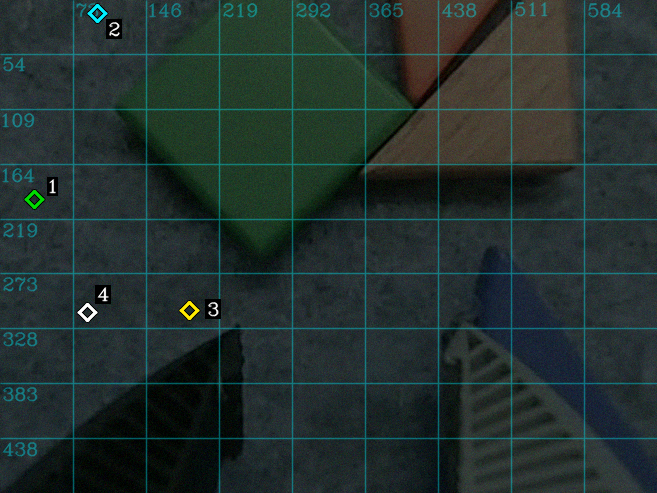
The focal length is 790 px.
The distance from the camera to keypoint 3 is 0.134 metres.
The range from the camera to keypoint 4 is 0.133 metres.
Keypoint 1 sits 0.134 metres from the camera.
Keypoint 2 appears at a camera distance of 0.137 metres.
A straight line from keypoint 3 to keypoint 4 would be 0.017 metres long.
